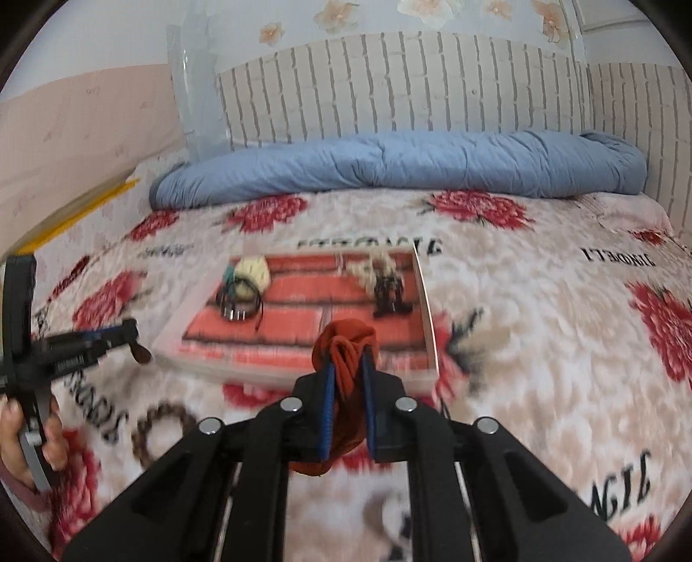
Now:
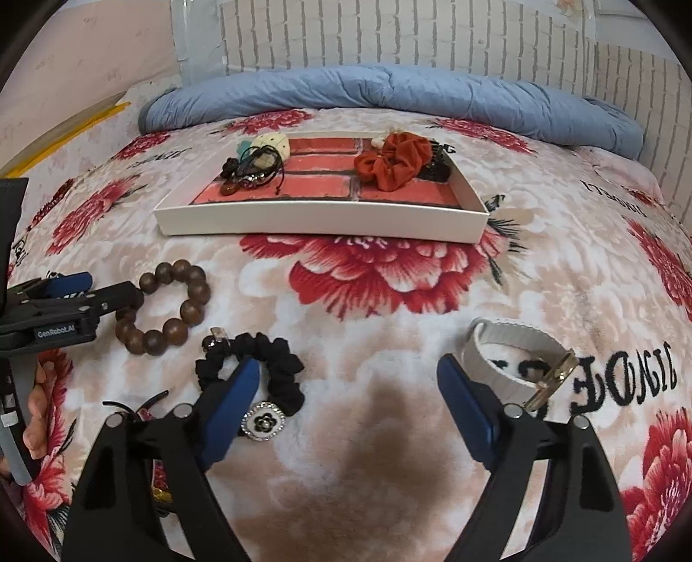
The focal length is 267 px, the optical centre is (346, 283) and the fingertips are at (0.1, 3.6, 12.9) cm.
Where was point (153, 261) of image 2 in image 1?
[157, 392]
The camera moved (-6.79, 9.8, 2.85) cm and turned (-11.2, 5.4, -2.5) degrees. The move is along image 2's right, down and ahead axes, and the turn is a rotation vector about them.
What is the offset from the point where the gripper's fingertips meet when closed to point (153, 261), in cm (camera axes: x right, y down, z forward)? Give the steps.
Same point in image 1: (157, 392)
Lens distortion: too large to triangulate
Estimated depth ≈ 22.1 cm
Right of the camera ≈ -19.8 cm
Down from the camera ≈ -2.2 cm
Offset = (right, down, depth) - fingertips = (-19.8, -2.2, 22.1) - (0.1, 3.6, 12.9) = (-19.9, -5.8, 9.2) cm
If I closed now, would that point be between the fingertips? no
